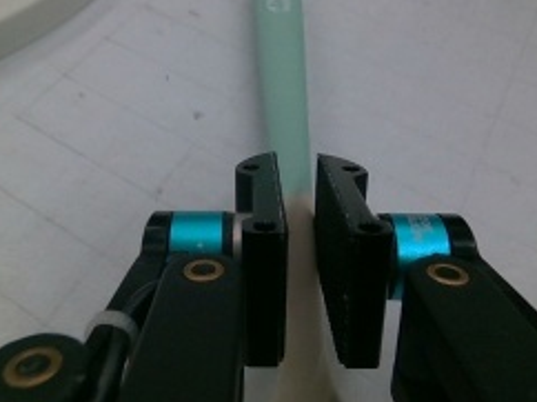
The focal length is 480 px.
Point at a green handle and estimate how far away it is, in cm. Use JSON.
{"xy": [278, 3], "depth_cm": 15.1}
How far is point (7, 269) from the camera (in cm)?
11.2
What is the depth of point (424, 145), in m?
0.140
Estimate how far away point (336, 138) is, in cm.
13.9
